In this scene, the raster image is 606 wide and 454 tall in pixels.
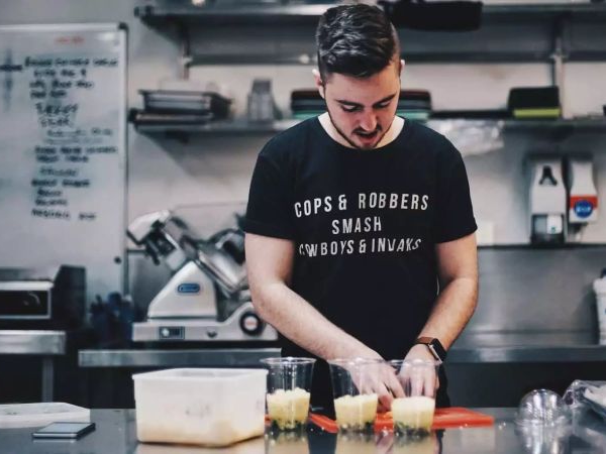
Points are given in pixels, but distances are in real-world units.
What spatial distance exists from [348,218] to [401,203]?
0.12 meters

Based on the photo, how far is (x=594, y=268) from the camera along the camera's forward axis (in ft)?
11.6

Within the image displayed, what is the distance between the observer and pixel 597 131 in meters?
3.59

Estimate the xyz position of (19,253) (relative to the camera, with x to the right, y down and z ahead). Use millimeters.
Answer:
(-1149, 109, 3800)

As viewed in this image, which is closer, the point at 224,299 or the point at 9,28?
the point at 224,299

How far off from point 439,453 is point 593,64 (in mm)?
2727

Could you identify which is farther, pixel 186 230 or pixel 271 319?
pixel 186 230

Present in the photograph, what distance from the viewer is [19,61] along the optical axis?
3.81 meters

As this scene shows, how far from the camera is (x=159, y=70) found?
12.4 feet

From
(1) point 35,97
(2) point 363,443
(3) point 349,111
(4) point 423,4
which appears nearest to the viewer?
(2) point 363,443

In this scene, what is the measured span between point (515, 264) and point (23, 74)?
7.01ft

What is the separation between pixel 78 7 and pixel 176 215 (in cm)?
105

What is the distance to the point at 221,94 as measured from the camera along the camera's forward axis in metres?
3.56

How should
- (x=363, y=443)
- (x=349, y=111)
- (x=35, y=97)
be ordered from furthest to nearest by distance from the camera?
1. (x=35, y=97)
2. (x=349, y=111)
3. (x=363, y=443)

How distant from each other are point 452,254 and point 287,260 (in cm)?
36

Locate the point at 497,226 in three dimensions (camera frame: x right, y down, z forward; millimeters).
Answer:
(784, -2, 3646)

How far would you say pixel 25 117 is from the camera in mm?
3816

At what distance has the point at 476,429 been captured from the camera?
4.87 ft

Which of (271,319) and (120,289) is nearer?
(271,319)

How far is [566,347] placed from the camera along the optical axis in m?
2.99

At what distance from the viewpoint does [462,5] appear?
324 cm

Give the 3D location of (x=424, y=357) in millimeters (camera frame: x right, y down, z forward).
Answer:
(231, 249, 1727)

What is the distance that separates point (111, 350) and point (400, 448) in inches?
75.8
